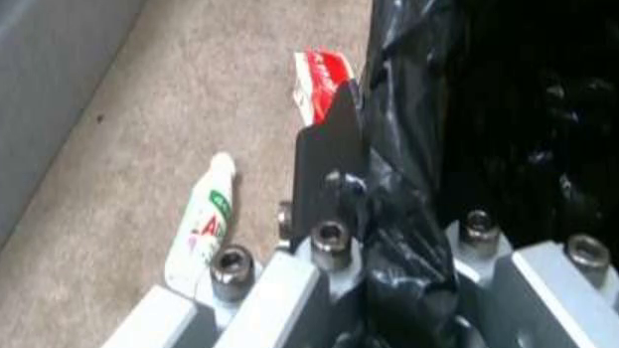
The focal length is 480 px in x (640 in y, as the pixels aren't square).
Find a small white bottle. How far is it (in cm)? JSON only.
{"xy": [207, 217], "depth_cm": 51.7}
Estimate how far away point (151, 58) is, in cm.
77.0
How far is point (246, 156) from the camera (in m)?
0.628
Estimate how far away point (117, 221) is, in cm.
58.9
